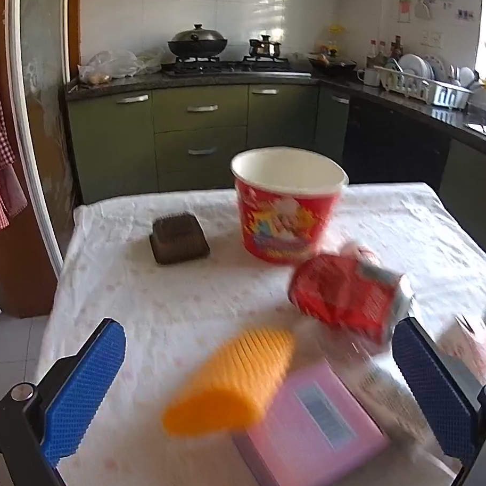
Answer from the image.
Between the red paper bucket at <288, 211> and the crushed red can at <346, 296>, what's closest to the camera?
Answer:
crushed red can
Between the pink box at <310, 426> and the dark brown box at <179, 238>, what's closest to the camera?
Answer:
pink box
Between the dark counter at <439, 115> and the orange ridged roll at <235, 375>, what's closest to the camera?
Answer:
orange ridged roll
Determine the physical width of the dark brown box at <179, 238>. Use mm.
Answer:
67
